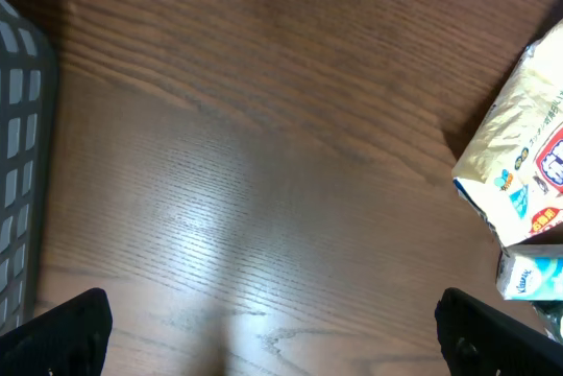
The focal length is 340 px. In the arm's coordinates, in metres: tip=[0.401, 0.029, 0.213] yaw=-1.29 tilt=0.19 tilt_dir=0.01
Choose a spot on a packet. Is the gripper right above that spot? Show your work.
Packet: at (529, 166)
Spot straight below the gripper: (256, 161)
Gap right in the picture ≈ 0.222 m
Gap up in the picture ≈ 0.005 m
Picture right, in the arm's axes = (cos(yaw), sin(yaw)) = (cos(-1.29), sin(-1.29)) = (0.277, -0.961)
Picture up, in the arm's axes = (-sin(yaw), cos(yaw)) = (0.961, 0.277)
Move = gap right × picture right + gap up × picture up = 0.222 × (0.277, -0.961) + 0.005 × (0.961, 0.277) = (0.066, -0.212) m
Target = tip + move = (0.401, 0.029) + (0.066, -0.212) = (0.467, -0.183) m
Length of the move = √(0.066² + (-0.212)²) = 0.222 m
Lined up (within 0.02 m)? 0.222 ≥ 0.02, so no
